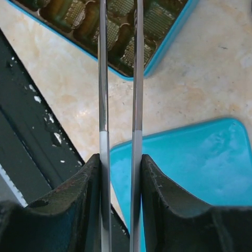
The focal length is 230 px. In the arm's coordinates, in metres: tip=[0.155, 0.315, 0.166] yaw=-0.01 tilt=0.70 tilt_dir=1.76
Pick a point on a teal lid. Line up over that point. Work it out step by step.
Teal lid: at (200, 157)
Going straight down, the gripper lands at: (143, 121)
Gap right in the picture ≈ 0.073 m
Gap up in the picture ≈ -0.043 m
Picture right, in the arm's axes = (cos(yaw), sin(yaw)) = (cos(-0.01), sin(-0.01)) = (1.000, -0.010)
Picture up, in the arm's axes = (-sin(yaw), cos(yaw)) = (0.010, 1.000)
Move = gap right × picture right + gap up × picture up = 0.073 × (1.000, -0.010) + (-0.043) × (0.010, 1.000) = (0.073, -0.044) m
Goal = tip + move = (0.155, 0.315) + (0.073, -0.044) = (0.228, 0.271) m
Distance to move = √(0.073² + (-0.044)²) = 0.085 m
Already lined up (within 0.02 m)? 0.085 ≥ 0.02, so no
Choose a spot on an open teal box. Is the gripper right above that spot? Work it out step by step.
Open teal box: at (165, 40)
Going straight down, the gripper lands at: (143, 121)
Gap right in the picture ≈ 0.025 m
Gap up in the picture ≈ 0.090 m
Picture right, in the arm's axes = (cos(yaw), sin(yaw)) = (cos(-0.01), sin(-0.01)) = (1.000, -0.010)
Picture up, in the arm's axes = (-sin(yaw), cos(yaw)) = (0.010, 1.000)
Move = gap right × picture right + gap up × picture up = 0.025 × (1.000, -0.010) + 0.090 × (0.010, 1.000) = (0.026, 0.090) m
Goal = tip + move = (0.155, 0.315) + (0.026, 0.090) = (0.181, 0.405) m
Distance to move = √(0.026² + 0.090²) = 0.094 m
Lined up (within 0.02 m)? 0.094 ≥ 0.02, so no
